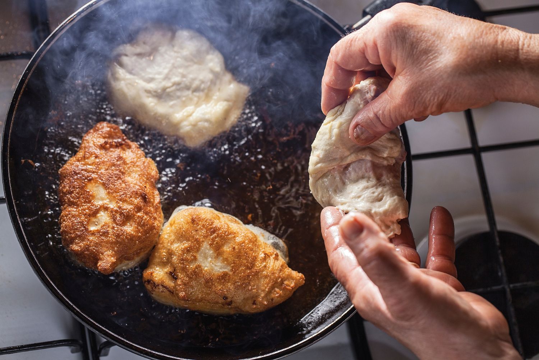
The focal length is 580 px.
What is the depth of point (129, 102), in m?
0.442
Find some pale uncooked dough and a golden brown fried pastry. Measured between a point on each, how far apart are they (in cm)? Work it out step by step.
Pale uncooked dough: pixel (358, 165), depth ~ 39.3 cm
Golden brown fried pastry: pixel (217, 265), depth ~ 40.1 cm
Offset across the image ~ 11.8 cm
Depth offset = 40.1 - 39.3 = 0.8 cm
Distance = sqrt(offset across the image**2 + depth offset**2) = sqrt(11.8**2 + 0.8**2) = 11.8 cm
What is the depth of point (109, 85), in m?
0.444
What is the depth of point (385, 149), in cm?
38.4
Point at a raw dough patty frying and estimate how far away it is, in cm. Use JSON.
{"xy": [175, 84], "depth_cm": 45.1}
